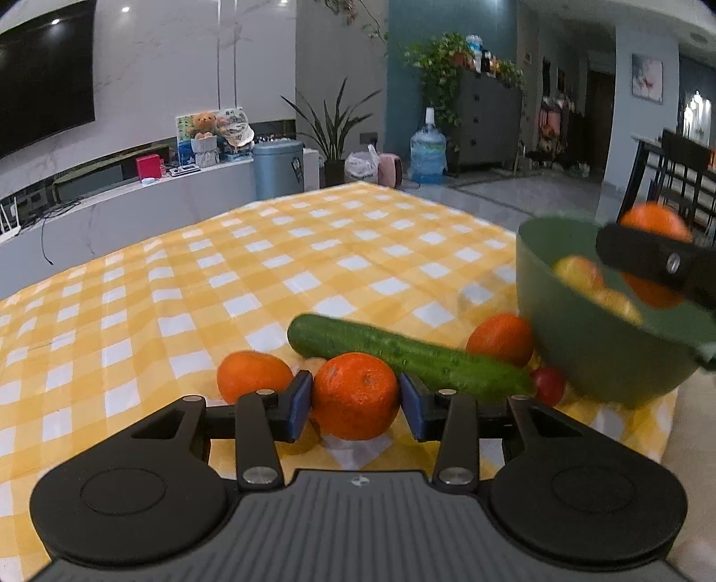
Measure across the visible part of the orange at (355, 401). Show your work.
Physical size ≈ 3.7 cm
Opposite edges: (355, 352), (355, 440)
Size in the image = 440 - 352 = 88 px
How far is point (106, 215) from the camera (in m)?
1.147
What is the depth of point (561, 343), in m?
0.181
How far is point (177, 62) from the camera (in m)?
1.211
